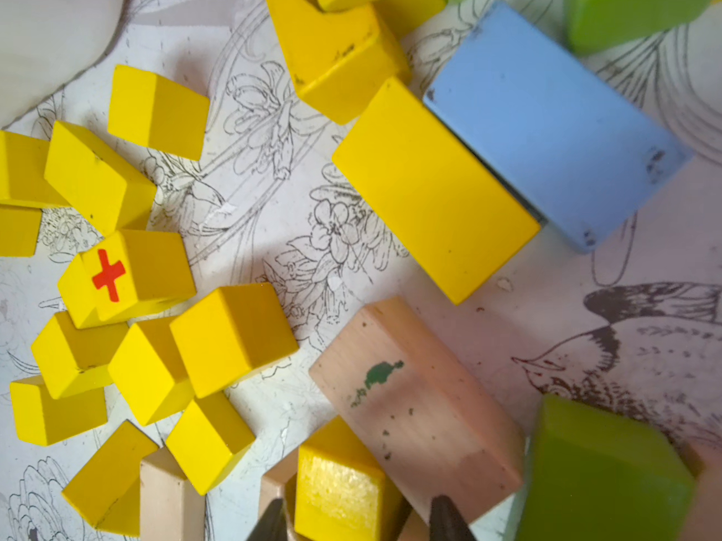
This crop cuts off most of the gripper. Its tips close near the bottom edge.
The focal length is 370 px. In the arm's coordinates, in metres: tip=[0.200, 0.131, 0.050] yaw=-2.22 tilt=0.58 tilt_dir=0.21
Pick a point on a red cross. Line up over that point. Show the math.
Red cross: at (110, 269)
Where the gripper would land: (383, 489)
Gap right in the picture: about -0.118 m
Gap up in the picture: about 0.058 m
Picture right, in the arm's axes = (cos(yaw), sin(yaw)) = (cos(-2.22), sin(-2.22)) = (-0.605, -0.797)
Picture up, in the arm's axes = (-sin(yaw), cos(yaw)) = (0.797, -0.605)
Move = gap right * picture right + gap up * picture up = -0.118 * (-0.605, -0.797) + 0.058 * (0.797, -0.605) = (0.118, 0.059) m
New position = tip + move = (0.200, 0.131) + (0.118, 0.059) = (0.318, 0.190) m
Distance to move = sqrt(0.118^2 + 0.059^2) = 0.132 m
Already lined up (within 0.02 m)? 0.132 >= 0.02, so no
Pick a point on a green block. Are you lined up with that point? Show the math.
Green block: at (616, 14)
Where the gripper would land: (383, 489)
Gap right in the picture: about 0.051 m
Gap up in the picture: about 0.114 m
Picture right, in the arm's axes = (cos(yaw), sin(yaw)) = (cos(-2.22), sin(-2.22)) = (-0.605, -0.797)
Picture up, in the arm's axes = (-sin(yaw), cos(yaw)) = (0.797, -0.605)
Move = gap right * picture right + gap up * picture up = 0.051 * (-0.605, -0.797) + 0.114 * (0.797, -0.605) = (0.060, -0.110) m
New position = tip + move = (0.200, 0.131) + (0.060, -0.110) = (0.260, 0.021) m
Distance to move = sqrt(0.060^2 + (-0.110)^2) = 0.125 m
Lined up (within 0.02 m)? 0.125 >= 0.02, so no
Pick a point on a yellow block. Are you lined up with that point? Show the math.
Yellow block: at (435, 196)
Where the gripper would land: (383, 489)
Gap right in the picture: about 0.010 m
Gap up in the picture: about 0.079 m
Picture right, in the arm's axes = (cos(yaw), sin(yaw)) = (cos(-2.22), sin(-2.22)) = (-0.605, -0.797)
Picture up, in the arm's axes = (-sin(yaw), cos(yaw)) = (0.797, -0.605)
Move = gap right * picture right + gap up * picture up = 0.010 * (-0.605, -0.797) + 0.079 * (0.797, -0.605) = (0.057, -0.056) m
New position = tip + move = (0.200, 0.131) + (0.057, -0.056) = (0.257, 0.075) m
Distance to move = sqrt(0.057^2 + (-0.056)^2) = 0.080 m
Lined up (within 0.02 m)? 0.080 >= 0.02, so no
